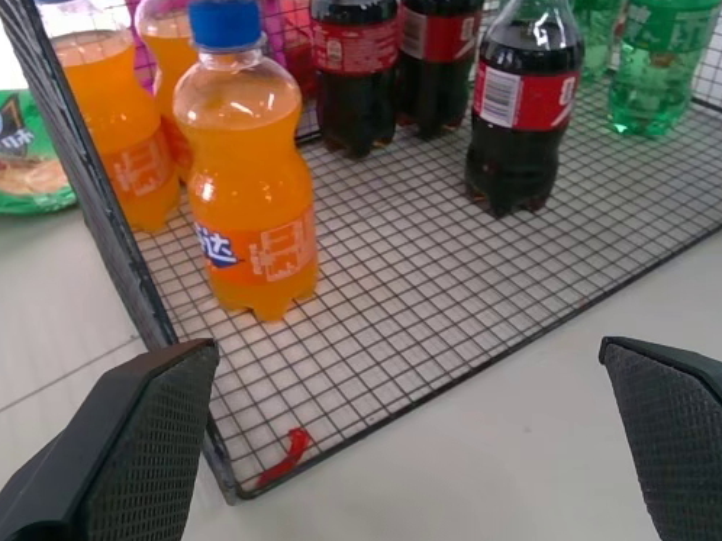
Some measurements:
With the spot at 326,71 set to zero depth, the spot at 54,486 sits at -328 mm.
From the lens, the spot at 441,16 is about 391 mm away.
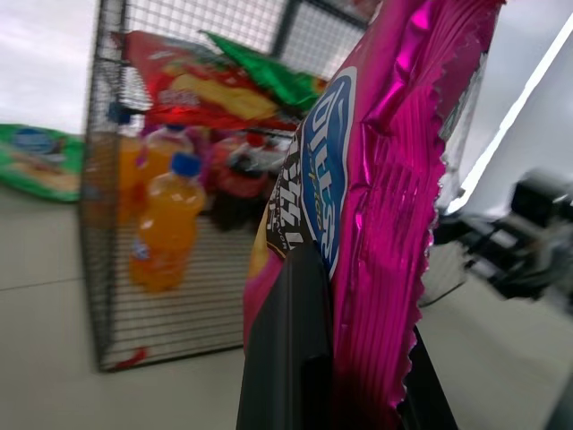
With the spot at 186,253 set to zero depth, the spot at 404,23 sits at -319 mm.
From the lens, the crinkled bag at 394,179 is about 63 mm away.
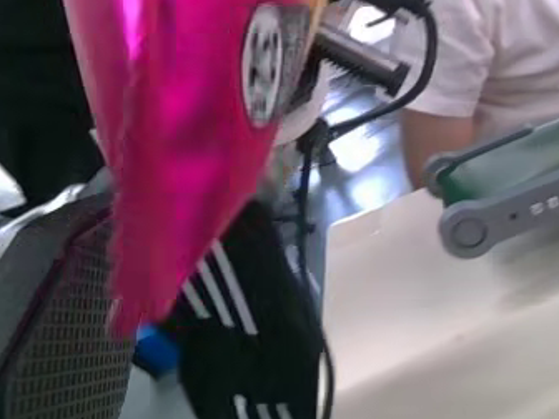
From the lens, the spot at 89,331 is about 76 mm away.
